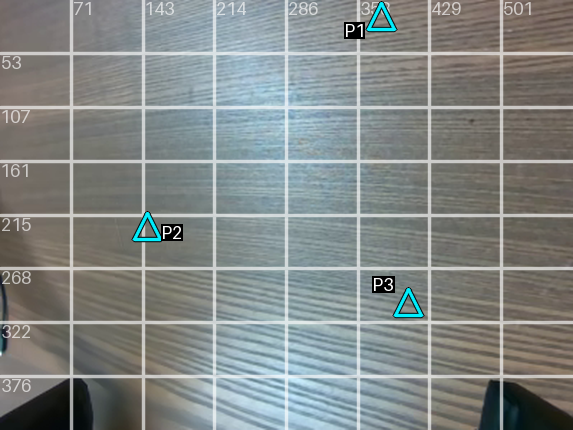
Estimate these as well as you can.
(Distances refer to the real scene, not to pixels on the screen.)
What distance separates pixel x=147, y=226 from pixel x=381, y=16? 0.245 meters.
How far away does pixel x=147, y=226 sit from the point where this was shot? 0.392 meters.
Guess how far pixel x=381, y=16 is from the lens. 0.263 meters.
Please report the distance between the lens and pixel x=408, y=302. 0.274 meters.
